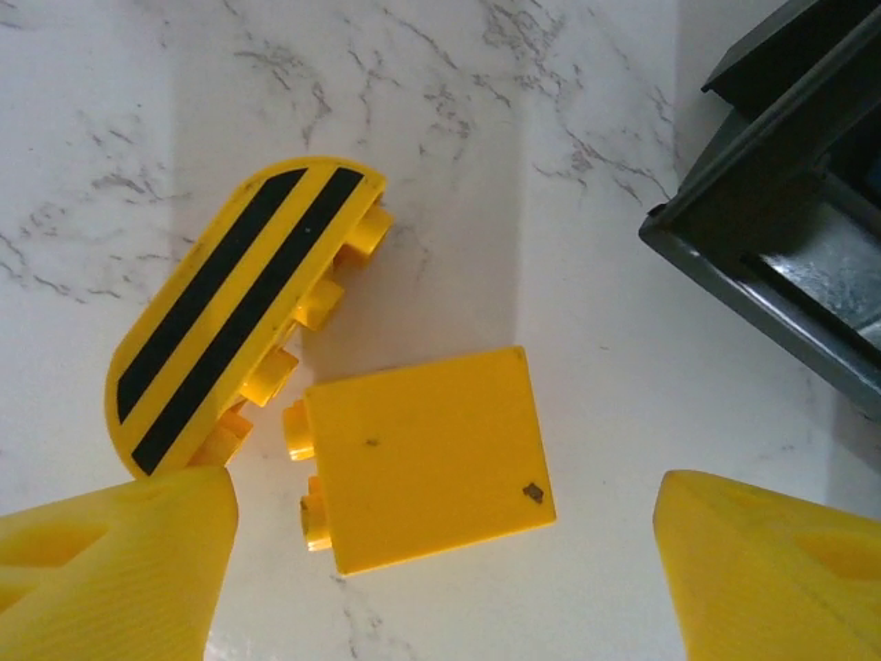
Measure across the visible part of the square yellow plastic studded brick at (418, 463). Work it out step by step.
Actual size ≈ 3.2 cm
Edges: (400, 368), (436, 552)
Size in pixels = sqrt((436 - 400)^2 + (552 - 368)^2) = 187 px
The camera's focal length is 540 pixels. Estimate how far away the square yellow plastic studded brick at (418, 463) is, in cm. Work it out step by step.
Depth = focal length * actual size / size in pixels = 540 * 3.2 / 187 = 9.2 cm
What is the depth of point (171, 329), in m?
0.095
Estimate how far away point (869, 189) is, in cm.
9.1
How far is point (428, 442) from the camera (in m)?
0.093
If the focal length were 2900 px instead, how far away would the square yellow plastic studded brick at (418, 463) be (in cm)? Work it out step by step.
Depth = focal length * actual size / size in pixels = 2900 * 3.2 / 187 = 49.6 cm
